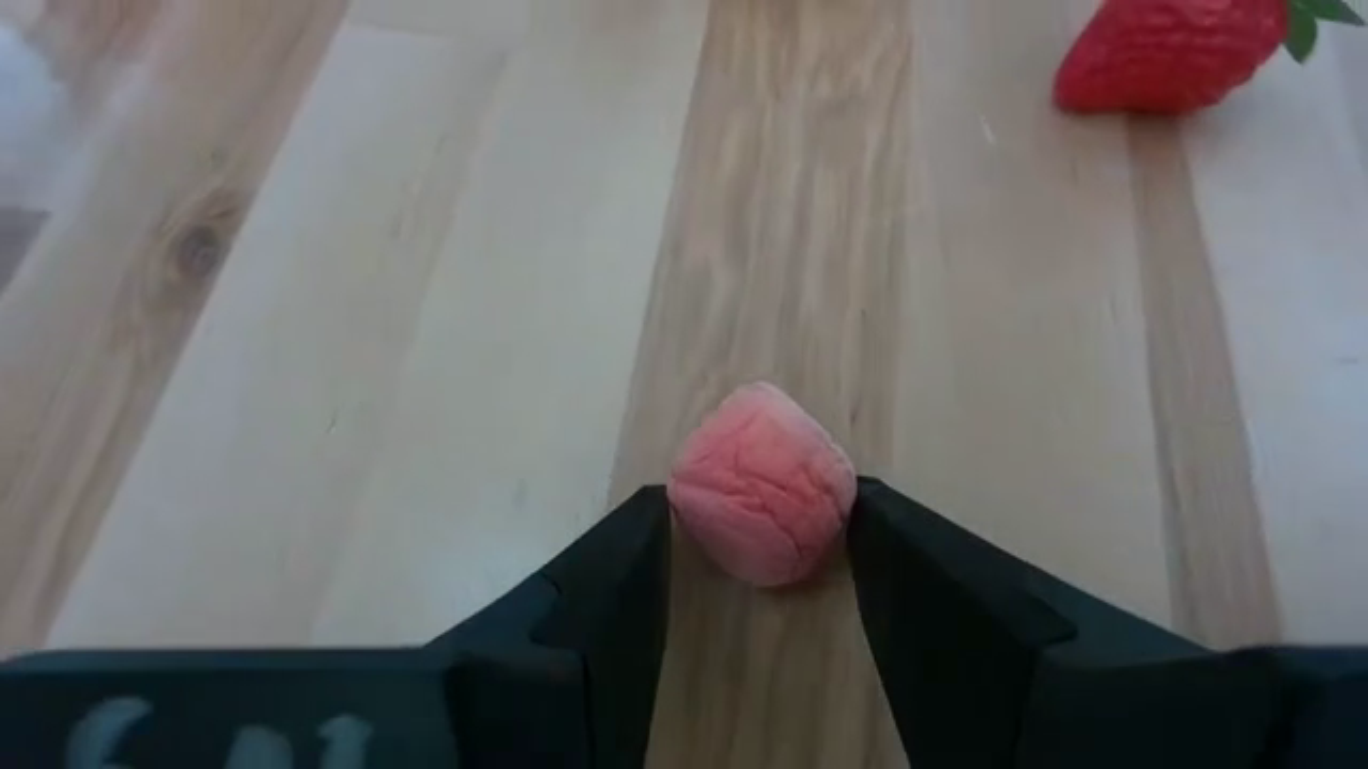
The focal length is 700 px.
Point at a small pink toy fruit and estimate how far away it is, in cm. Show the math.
Location: (762, 481)
Endpoints: (699, 427), (829, 557)
Apparent size = sqrt((829 - 699)**2 + (557 - 427)**2) = 184 px
Actual size ~ 2.8 cm
Distance = focal length * actual size / apparent size = 700 * 2.8 / 184 = 10.7 cm
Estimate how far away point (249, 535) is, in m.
0.118
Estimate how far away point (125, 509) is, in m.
0.121
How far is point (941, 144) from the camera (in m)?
0.142
